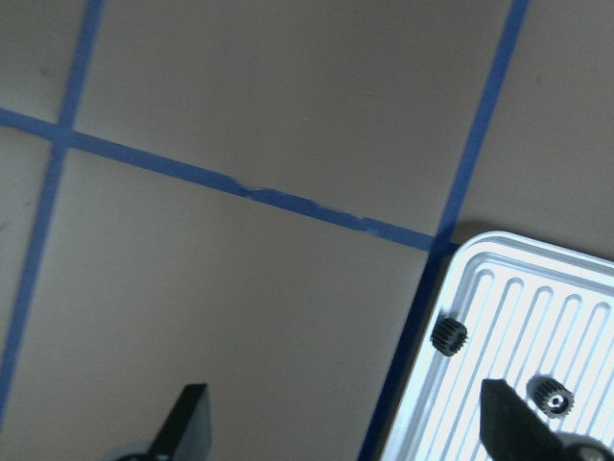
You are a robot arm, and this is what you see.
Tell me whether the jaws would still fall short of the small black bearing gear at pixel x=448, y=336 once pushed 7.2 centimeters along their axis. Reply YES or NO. YES
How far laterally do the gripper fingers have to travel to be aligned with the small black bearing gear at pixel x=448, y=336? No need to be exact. 7 centimeters to the right, approximately.
